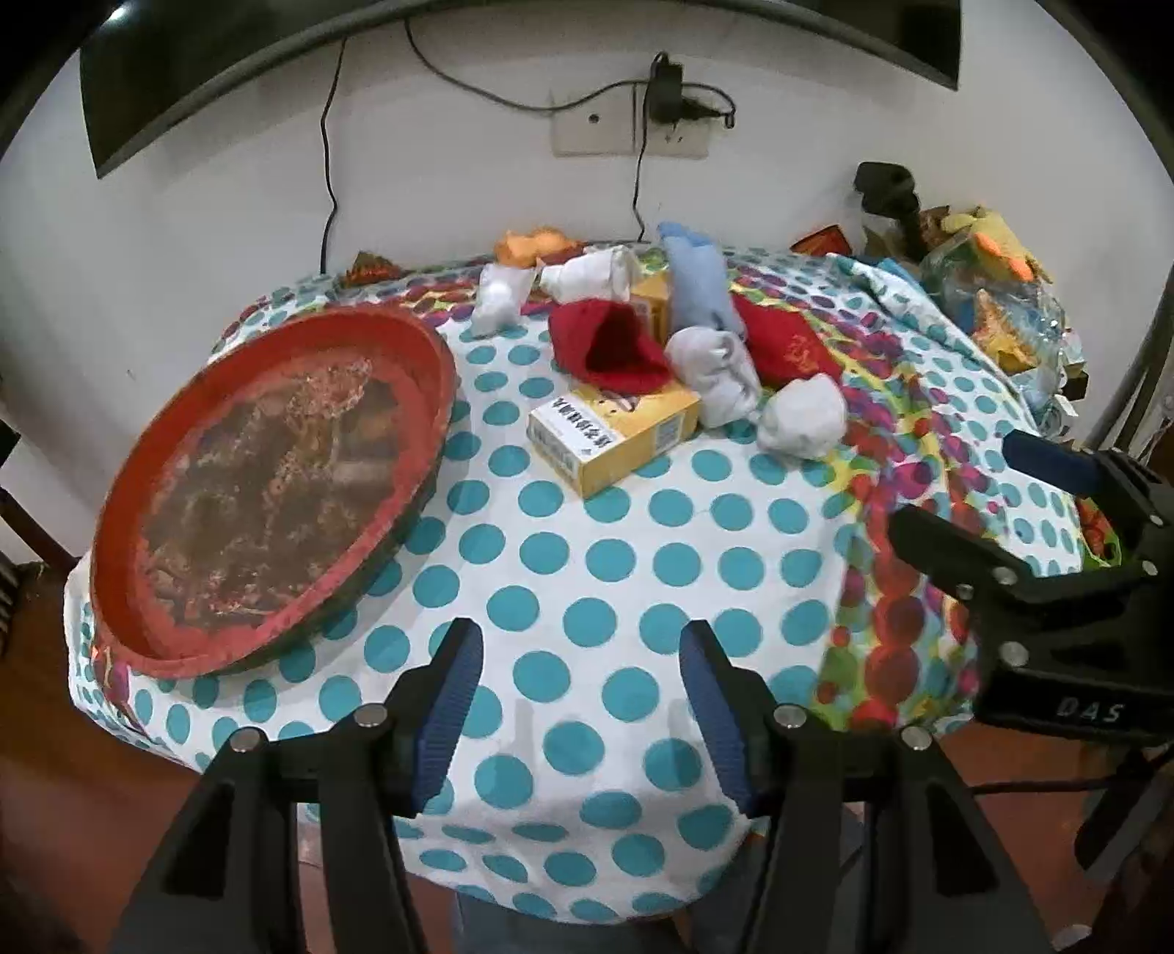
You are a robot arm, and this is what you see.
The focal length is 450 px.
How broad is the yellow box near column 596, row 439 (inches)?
~2.0 in

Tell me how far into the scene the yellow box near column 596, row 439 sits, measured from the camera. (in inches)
~9.0 in

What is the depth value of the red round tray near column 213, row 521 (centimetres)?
~24.1 cm

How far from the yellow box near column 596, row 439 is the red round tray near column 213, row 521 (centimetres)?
~27.1 cm

